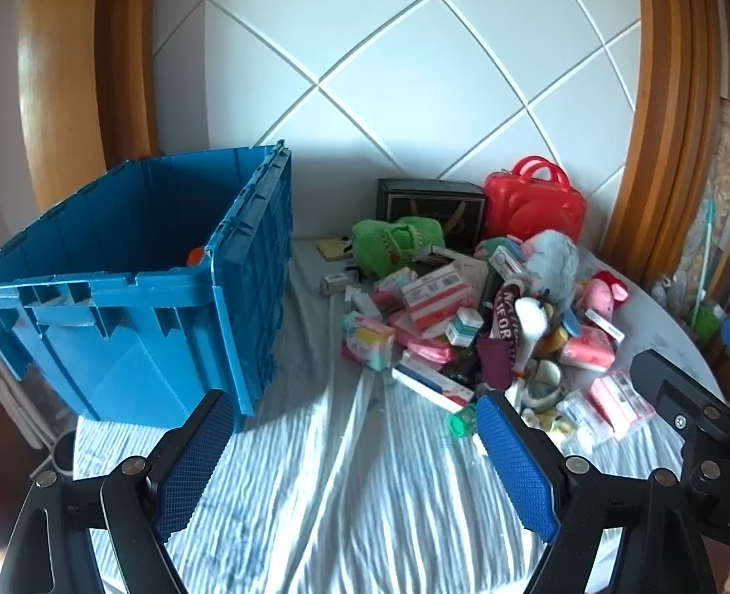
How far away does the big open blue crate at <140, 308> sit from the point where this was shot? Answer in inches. 11.1 in.
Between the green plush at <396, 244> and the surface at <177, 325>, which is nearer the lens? The surface at <177, 325>.
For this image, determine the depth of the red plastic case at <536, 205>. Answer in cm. 80.0 cm.
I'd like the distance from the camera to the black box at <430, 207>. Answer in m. 0.852 m.
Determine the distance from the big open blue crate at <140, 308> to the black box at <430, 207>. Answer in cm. 72.9 cm.
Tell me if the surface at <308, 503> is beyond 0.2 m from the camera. Yes.
